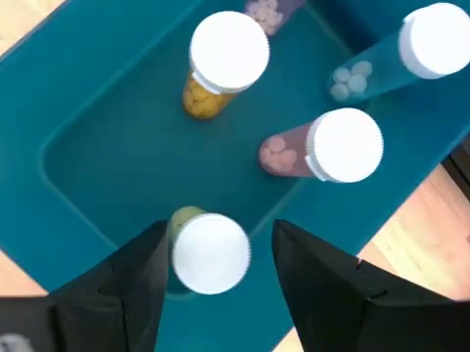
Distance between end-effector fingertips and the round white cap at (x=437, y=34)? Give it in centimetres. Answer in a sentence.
Distance from the claw tips to the round white cap at (x=437, y=34) is estimated at 10.7 centimetres.

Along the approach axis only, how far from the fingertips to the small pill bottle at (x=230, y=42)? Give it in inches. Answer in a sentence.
The axial distance from the jaws to the small pill bottle at (x=230, y=42) is 0.7 inches.

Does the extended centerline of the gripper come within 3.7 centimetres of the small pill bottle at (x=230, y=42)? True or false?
False

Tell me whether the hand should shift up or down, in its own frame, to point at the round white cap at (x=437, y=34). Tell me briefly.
It's up in the gripper's frame.

